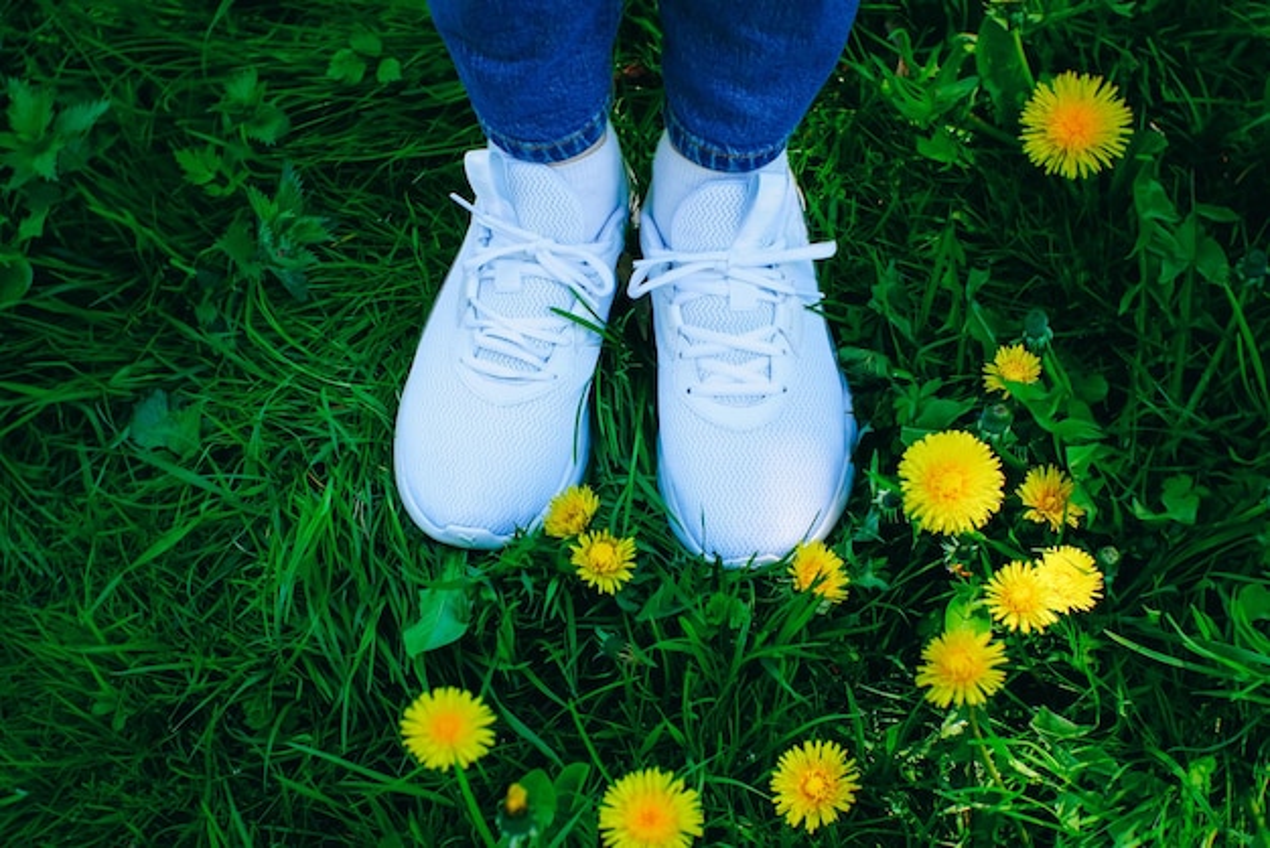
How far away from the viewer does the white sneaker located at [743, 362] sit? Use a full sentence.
The white sneaker located at [743, 362] appears at a camera distance of 0.881 metres.
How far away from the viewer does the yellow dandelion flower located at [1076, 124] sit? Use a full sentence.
The yellow dandelion flower located at [1076, 124] appears at a camera distance of 0.855 metres.
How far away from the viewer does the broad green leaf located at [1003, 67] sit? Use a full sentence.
The broad green leaf located at [1003, 67] appears at a camera distance of 0.918 metres.
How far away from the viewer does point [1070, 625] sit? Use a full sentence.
Point [1070, 625] appears at a camera distance of 0.839 metres.
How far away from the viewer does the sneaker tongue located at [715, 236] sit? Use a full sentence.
The sneaker tongue located at [715, 236] appears at a camera distance of 0.867 metres.
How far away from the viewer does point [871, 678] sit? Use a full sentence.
Point [871, 678] appears at a camera distance of 0.874 metres.
